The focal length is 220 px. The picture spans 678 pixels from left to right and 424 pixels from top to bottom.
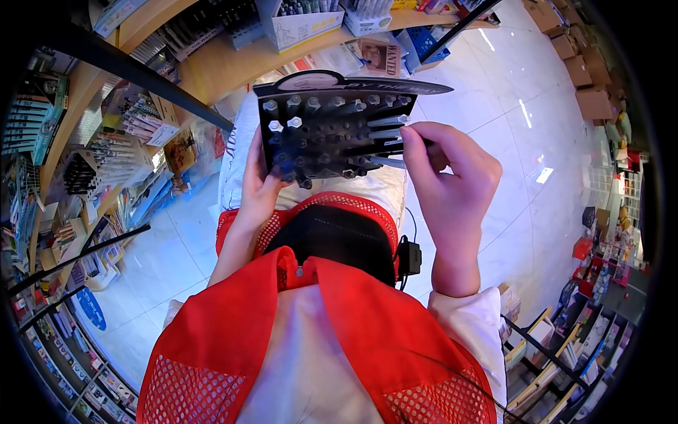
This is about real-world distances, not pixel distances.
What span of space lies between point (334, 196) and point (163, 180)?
2.481 feet

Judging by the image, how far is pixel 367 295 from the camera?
231 millimetres

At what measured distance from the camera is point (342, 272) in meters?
0.248

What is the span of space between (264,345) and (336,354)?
71 mm

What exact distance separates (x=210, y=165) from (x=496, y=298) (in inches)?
38.66

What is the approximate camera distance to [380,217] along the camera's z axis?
0.416 meters

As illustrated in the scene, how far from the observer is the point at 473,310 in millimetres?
211

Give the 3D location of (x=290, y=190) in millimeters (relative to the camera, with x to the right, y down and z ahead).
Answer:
(-71, -42, 423)

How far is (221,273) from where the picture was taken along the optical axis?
30.5cm

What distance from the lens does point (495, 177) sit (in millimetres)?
109

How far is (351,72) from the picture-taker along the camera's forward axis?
2.608ft

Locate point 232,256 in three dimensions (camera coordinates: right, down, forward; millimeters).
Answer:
(-141, 67, 302)

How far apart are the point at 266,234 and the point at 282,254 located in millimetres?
130

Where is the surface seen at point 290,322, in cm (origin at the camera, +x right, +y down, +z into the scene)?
(-3.8, 11.7, 20.7)

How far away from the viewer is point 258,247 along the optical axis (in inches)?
14.80

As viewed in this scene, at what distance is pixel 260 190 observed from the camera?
0.270 m
